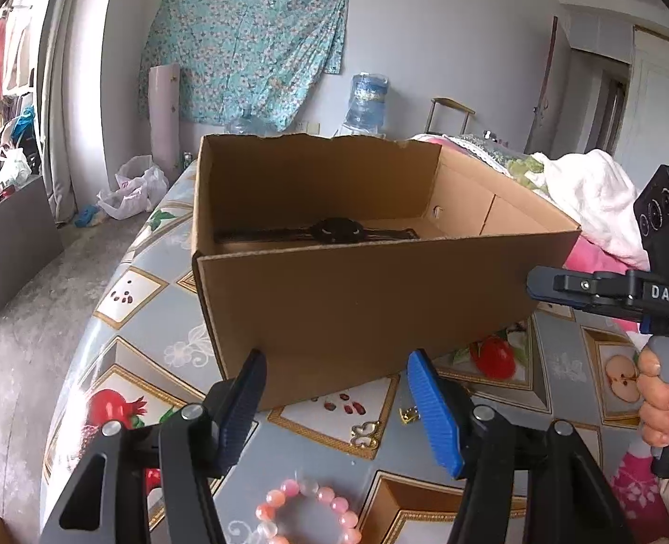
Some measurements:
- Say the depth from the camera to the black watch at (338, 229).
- 0.316 m, roughly.
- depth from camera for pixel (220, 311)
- It's about 0.100 m away.
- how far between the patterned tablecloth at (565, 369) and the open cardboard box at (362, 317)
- That's roughly 0.236 m.
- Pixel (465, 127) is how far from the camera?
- 1.981 m from the camera.
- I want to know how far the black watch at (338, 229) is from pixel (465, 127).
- ~2.278 m
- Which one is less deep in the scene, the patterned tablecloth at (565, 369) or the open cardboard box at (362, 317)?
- Should be the open cardboard box.
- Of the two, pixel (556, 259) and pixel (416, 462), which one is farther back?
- Pixel (556, 259) sits farther back.
